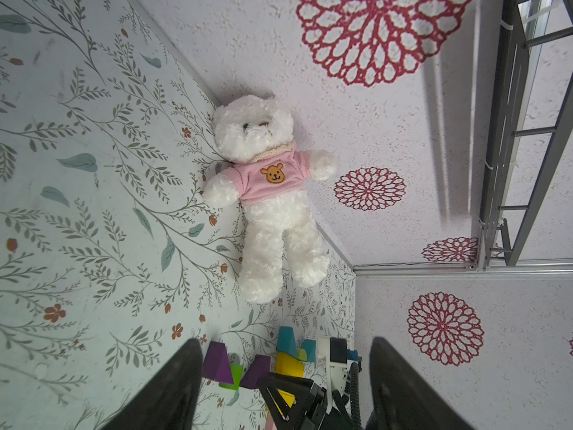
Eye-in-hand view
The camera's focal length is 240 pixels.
Please tell me how far I should go up or down in the end effector's frame to center on the purple triangle near 216,362. Measure in centimetres. Digits only. Use signs: + is up.
-21.9
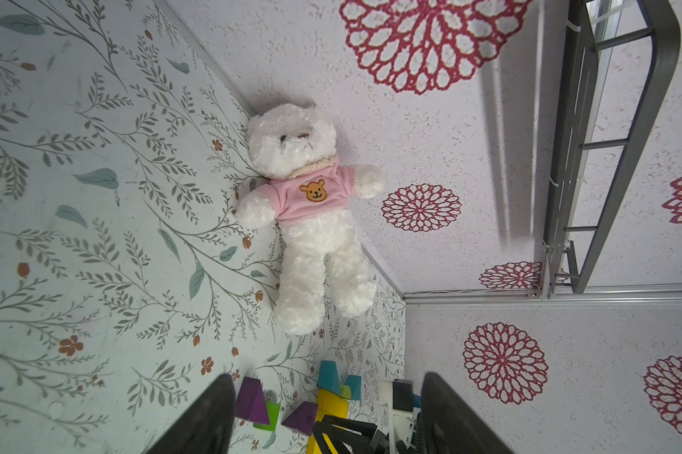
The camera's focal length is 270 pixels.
Please tell me how far I should go up or down in the end effector's frame to center on the purple triangle near 251,410. Measure in centimetres. Digits only. Use signs: + is up.
-22.5
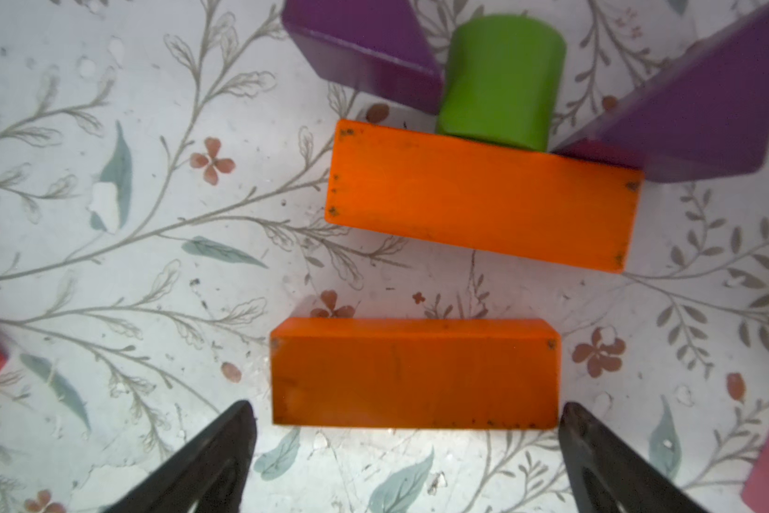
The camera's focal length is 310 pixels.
Please tell me how far I should go up or down in the end effector's frame to center on the orange block near 357,372. Measure in centimetres. Digits only. Use signs: + is up.
1.3
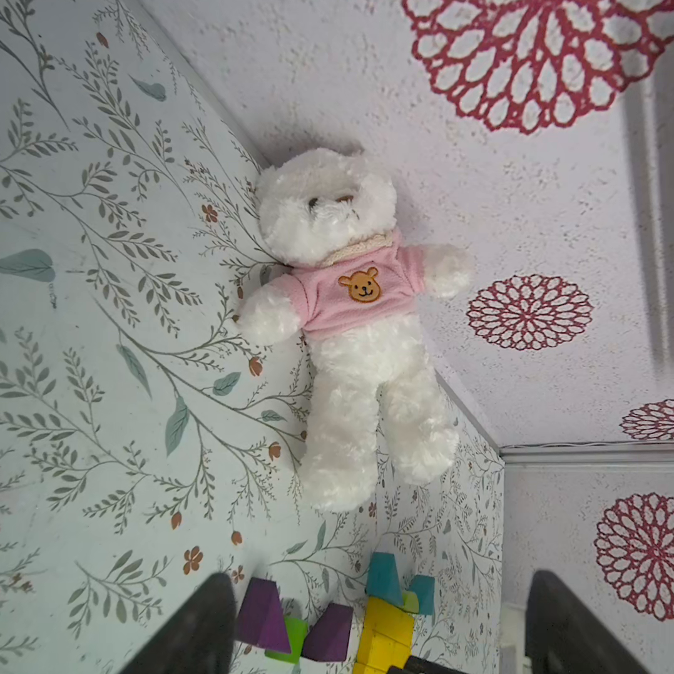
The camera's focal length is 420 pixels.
Please tell me how far I should go up or down in the end effector's frame to center on the purple triangle near 326,643. Measure in centimetres. Digits only. Positive means up.
-29.1
